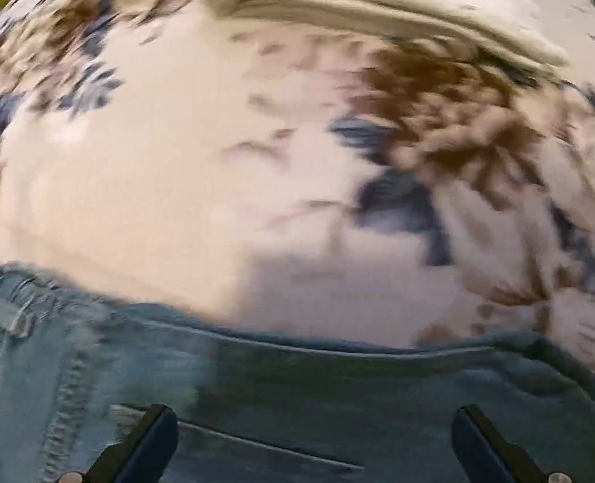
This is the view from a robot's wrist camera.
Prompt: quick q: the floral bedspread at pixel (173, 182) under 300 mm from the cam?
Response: Yes.

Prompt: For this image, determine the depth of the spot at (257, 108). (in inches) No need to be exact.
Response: The depth is 8 in.

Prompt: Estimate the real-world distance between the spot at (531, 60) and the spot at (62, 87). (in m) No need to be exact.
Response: Just about 0.40 m.

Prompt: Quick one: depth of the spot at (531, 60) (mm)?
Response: Roughly 227 mm from the viewpoint.

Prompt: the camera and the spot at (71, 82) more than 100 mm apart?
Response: Yes.

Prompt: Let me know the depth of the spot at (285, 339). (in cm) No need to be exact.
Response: 16 cm from the camera.

